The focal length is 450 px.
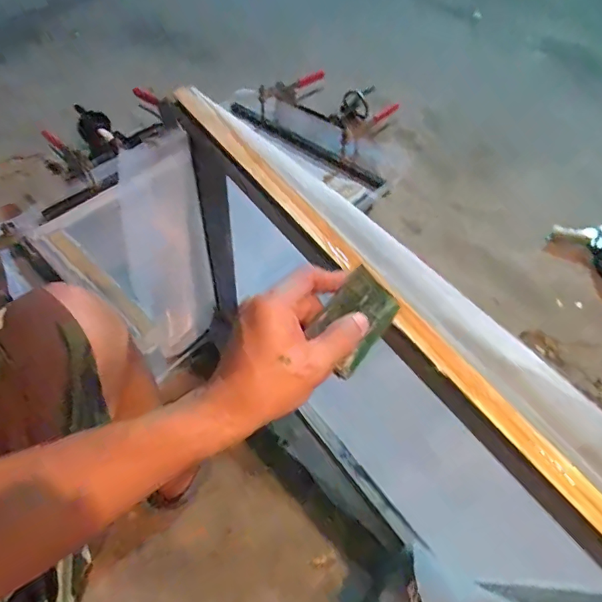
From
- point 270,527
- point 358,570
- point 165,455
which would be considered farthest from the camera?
point 270,527

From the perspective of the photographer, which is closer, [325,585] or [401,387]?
[325,585]

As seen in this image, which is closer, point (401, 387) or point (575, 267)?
point (401, 387)

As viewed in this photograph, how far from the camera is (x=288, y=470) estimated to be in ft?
2.694

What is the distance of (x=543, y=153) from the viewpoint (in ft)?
4.832

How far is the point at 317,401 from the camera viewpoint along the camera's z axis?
915 mm

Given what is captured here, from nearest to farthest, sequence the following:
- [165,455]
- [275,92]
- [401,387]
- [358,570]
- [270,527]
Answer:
[165,455], [358,570], [270,527], [401,387], [275,92]

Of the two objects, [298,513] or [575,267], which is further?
[575,267]

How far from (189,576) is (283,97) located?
1344 mm

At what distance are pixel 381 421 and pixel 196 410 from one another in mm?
655

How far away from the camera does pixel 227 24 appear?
129.2cm

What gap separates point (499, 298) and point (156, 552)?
2.981 feet

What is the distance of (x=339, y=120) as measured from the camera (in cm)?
146.1

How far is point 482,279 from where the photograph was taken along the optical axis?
1116 mm

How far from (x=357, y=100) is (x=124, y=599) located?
4.559ft

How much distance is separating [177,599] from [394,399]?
512 mm

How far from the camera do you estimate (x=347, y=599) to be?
696 millimetres

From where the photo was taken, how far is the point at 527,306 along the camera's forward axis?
3.504 ft

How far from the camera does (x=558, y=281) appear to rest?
3.617ft

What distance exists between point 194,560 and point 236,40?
136.0cm

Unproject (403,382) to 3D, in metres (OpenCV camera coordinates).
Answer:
(0.201, 0.159, 0.878)

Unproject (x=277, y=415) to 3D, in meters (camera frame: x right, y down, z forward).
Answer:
(-0.016, 0.079, 0.310)

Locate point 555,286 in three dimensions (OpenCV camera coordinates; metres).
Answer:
(0.619, -0.035, 1.093)
